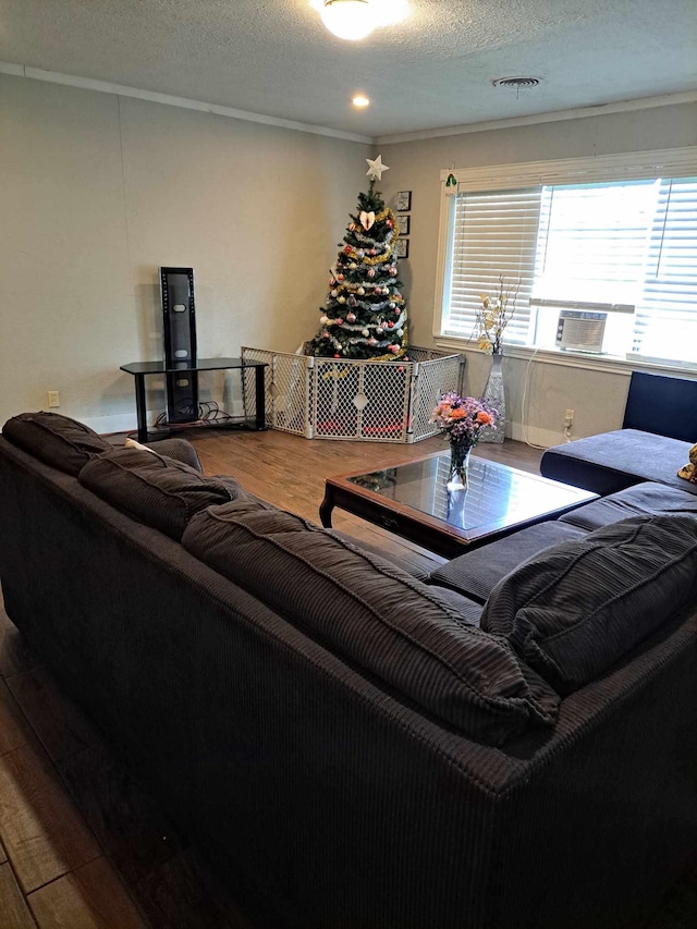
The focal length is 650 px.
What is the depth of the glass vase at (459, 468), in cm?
300.4
